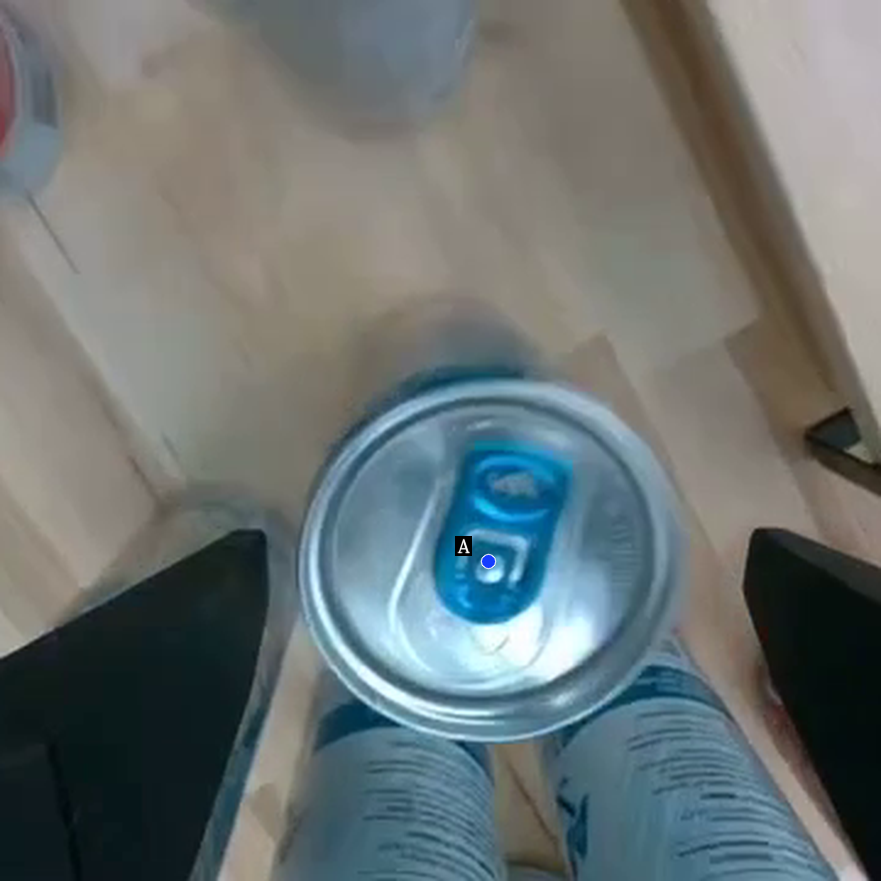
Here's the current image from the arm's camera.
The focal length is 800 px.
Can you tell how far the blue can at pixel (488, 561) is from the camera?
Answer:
I'd estimate 10 centimeters.
